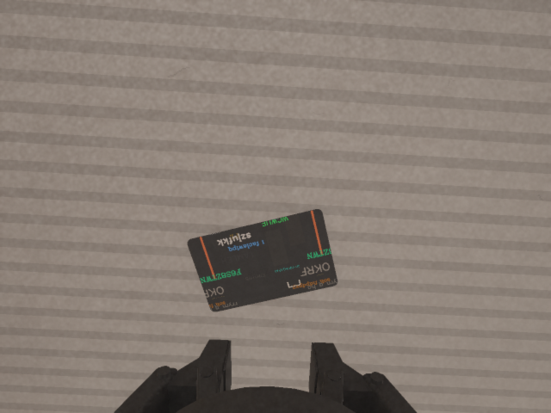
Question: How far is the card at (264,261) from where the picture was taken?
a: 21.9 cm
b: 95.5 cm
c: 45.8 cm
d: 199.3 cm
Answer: a: 21.9 cm

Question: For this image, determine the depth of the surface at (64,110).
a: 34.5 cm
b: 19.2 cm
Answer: b: 19.2 cm

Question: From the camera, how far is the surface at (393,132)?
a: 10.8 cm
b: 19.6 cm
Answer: b: 19.6 cm

